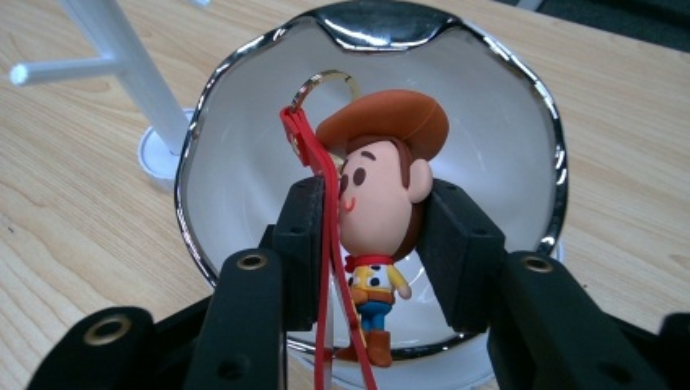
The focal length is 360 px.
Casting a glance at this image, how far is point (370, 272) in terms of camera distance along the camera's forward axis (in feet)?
0.296

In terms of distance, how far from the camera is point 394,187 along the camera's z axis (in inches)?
3.64

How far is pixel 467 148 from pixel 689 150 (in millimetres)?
173

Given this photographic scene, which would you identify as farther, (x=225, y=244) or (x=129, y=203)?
(x=129, y=203)

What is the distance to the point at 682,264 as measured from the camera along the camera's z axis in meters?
0.185

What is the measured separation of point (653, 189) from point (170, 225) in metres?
0.288

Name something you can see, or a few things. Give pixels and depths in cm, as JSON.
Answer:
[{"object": "small cowboy figure keychain", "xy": [378, 212], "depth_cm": 9.1}]

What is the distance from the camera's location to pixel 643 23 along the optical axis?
50.94 inches

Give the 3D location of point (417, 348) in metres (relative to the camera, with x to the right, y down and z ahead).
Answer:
(0.022, 0.046, 0.106)

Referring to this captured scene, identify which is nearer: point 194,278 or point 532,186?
point 532,186

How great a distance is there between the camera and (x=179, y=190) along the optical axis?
117mm

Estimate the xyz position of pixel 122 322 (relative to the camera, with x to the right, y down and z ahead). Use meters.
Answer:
(-0.036, 0.021, 0.058)

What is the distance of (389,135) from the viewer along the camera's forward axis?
9.9 cm

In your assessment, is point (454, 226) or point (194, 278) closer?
point (454, 226)

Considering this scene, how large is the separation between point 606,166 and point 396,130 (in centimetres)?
18.8

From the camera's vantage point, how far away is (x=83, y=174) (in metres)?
0.235

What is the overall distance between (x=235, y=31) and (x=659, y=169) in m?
0.323

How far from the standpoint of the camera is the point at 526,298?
0.061m
